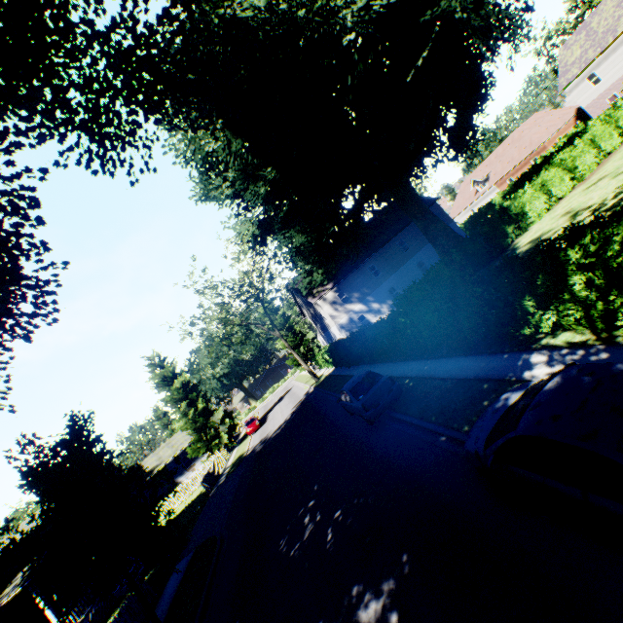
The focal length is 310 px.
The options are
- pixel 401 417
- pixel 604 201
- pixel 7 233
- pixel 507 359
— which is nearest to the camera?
pixel 507 359

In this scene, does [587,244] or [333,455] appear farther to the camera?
[333,455]

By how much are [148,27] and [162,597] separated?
22.0 m

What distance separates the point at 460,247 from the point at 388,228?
17226 millimetres

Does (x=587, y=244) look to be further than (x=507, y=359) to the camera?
No

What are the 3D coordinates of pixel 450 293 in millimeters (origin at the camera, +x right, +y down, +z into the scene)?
(5076, -659, 11398)

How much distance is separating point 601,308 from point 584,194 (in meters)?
17.2

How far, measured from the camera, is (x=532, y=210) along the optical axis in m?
21.6

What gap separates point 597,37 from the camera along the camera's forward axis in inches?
1394

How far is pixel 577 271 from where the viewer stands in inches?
267

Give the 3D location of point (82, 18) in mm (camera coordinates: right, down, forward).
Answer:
(-6652, -8488, 9039)

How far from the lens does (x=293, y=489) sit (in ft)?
42.8

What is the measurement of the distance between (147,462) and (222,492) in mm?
26034

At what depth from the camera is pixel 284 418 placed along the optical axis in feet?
101

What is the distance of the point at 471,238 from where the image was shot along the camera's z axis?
22125 mm

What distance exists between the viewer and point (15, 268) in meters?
10.9

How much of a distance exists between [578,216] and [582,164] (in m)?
10.5

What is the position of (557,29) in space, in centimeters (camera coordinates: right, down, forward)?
(3575, -4099, 4531)

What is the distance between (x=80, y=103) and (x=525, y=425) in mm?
15785

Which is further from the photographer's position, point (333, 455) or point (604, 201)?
point (604, 201)

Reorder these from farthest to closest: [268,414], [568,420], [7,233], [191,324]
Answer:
[268,414], [191,324], [7,233], [568,420]

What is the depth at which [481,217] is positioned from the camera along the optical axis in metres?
44.9

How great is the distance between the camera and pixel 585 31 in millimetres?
37219
